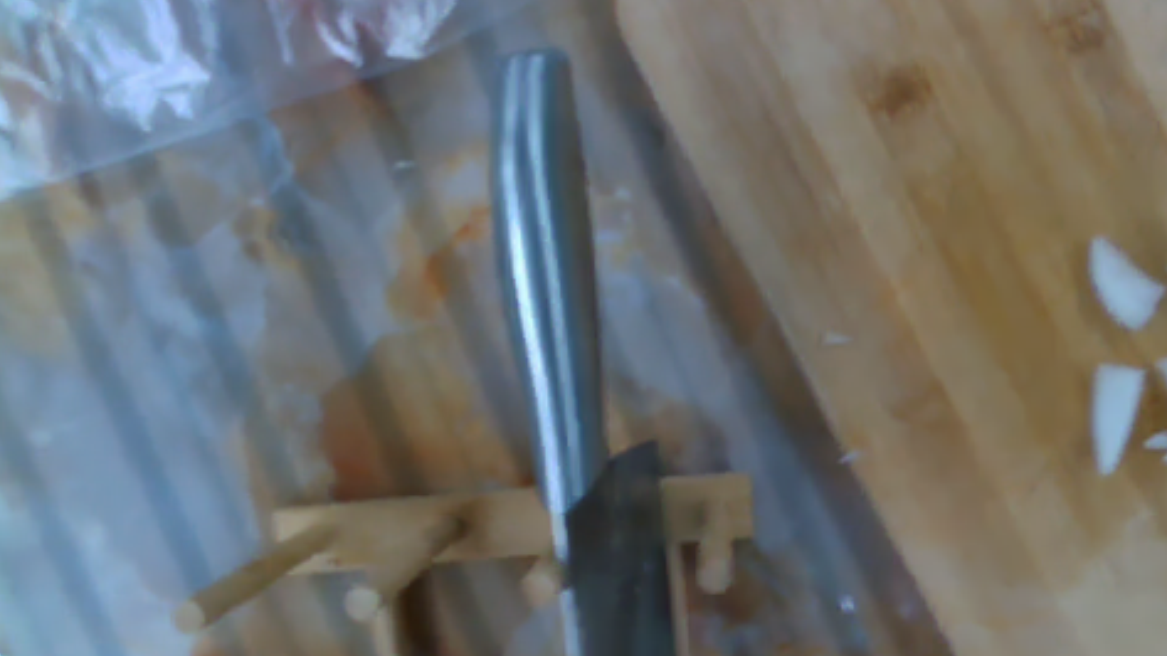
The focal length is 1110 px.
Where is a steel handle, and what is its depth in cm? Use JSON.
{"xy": [541, 181], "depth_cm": 28.1}
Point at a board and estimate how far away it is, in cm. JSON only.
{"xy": [941, 119], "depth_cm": 35.8}
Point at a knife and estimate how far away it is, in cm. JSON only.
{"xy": [595, 489], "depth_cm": 30.0}
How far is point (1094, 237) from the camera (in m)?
0.361
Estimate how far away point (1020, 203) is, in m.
0.360
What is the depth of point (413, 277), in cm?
37.8
